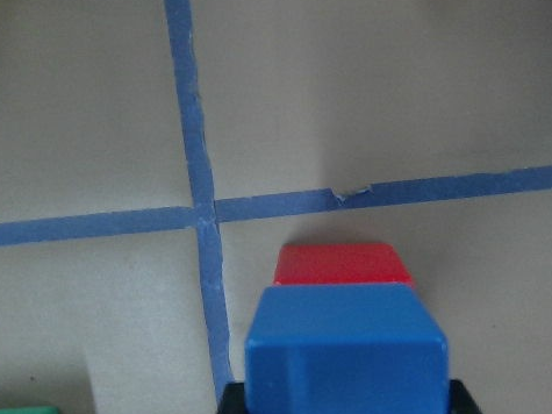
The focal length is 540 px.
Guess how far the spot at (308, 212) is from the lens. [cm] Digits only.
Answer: 22.8
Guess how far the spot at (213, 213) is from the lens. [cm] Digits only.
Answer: 23.0
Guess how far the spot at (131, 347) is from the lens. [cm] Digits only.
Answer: 24.4
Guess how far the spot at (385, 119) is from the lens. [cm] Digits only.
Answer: 21.9
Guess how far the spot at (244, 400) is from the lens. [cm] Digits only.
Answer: 14.2
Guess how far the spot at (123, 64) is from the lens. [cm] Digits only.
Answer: 22.1
